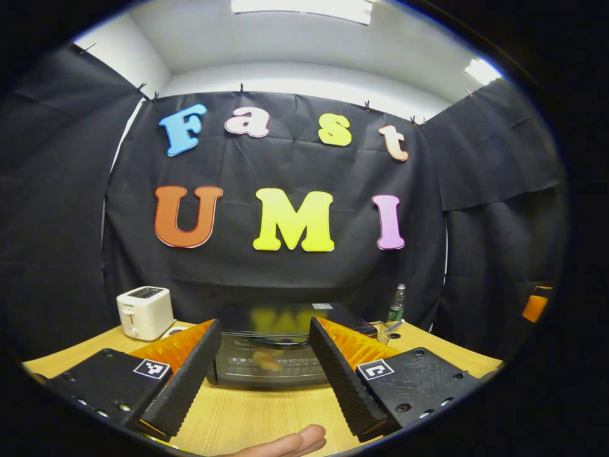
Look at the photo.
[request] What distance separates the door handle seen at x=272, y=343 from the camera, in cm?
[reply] 27.2 centimetres
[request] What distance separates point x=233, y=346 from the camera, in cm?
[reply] 26.6 centimetres
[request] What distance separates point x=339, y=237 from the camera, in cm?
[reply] 84.1 centimetres
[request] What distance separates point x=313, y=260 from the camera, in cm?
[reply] 78.8 centimetres
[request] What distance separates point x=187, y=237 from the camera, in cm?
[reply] 69.5 centimetres
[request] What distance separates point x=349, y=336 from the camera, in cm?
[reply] 11.5 centimetres
